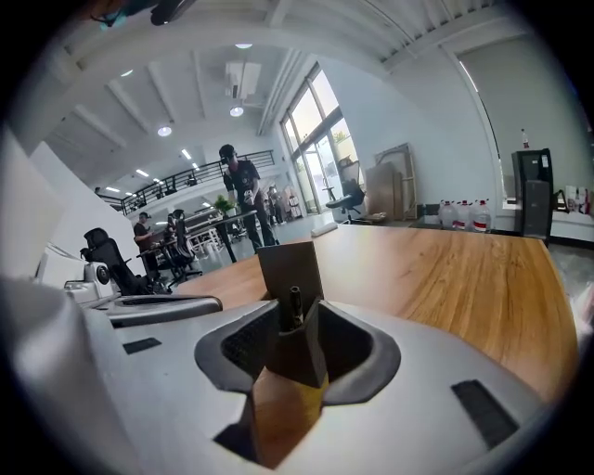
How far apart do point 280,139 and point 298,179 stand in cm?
184.4

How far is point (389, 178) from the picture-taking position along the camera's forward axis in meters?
2.019

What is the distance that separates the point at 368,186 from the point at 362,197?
56.7 centimetres

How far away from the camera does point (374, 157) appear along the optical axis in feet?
7.325

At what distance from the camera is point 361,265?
0.363 m

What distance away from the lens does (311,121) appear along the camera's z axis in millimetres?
3584

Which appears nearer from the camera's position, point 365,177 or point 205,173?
point 365,177

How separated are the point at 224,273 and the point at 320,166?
432.6 cm

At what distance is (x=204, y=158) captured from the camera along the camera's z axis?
15.886 ft

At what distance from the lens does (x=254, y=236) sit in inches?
80.60

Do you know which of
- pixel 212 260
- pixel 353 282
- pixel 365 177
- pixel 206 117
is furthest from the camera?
pixel 206 117

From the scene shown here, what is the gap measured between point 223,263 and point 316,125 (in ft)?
14.370

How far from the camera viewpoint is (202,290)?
0.517 metres

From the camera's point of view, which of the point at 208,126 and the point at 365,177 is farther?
the point at 208,126

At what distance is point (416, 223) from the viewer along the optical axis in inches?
66.66

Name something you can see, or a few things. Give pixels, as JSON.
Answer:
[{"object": "holder", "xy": [289, 265]}, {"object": "pen", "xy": [294, 299]}]

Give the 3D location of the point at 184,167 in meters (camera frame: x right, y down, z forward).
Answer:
(-4.866, -2.893, 4.678)

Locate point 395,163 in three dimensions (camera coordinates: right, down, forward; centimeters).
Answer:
(159.8, -117.1, 188.4)
